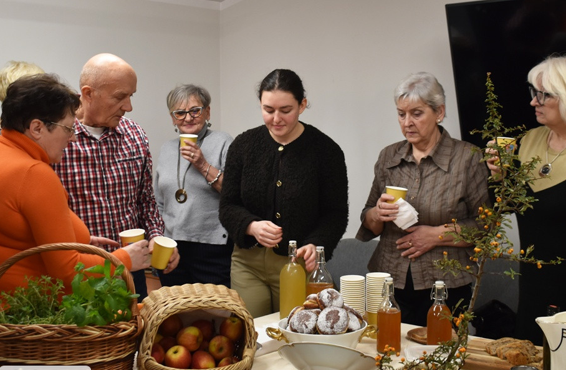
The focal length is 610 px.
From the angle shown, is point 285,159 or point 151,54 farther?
point 151,54

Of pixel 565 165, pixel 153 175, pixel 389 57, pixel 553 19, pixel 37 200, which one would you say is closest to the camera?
pixel 37 200

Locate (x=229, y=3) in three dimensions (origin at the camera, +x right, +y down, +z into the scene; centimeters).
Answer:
(-47, -158, 535)

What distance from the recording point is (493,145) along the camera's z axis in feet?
5.01

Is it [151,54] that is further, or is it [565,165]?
[151,54]

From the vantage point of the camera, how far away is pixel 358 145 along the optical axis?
4.23 metres

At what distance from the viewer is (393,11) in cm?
393

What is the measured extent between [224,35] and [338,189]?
10.6 feet

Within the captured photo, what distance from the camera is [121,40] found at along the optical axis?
16.3 ft

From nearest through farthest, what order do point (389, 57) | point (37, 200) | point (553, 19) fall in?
point (37, 200) < point (553, 19) < point (389, 57)

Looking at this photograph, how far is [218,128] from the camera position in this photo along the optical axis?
18.0ft

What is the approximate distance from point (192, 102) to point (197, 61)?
81.0 inches

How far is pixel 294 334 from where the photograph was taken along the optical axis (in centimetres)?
160

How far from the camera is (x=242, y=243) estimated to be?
2.57 metres

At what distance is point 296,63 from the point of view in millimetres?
4675

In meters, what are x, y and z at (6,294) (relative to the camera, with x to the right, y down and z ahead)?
(-0.64, 0.25, 1.41)

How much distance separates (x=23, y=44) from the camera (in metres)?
4.52

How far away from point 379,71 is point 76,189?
2278 millimetres

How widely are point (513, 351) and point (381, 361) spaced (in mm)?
653

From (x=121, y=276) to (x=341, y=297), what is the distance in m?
0.59

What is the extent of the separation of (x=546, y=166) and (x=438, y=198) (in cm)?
44

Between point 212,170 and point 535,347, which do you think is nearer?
point 535,347

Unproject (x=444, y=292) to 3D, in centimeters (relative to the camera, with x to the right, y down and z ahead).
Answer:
(47, 31, 178)
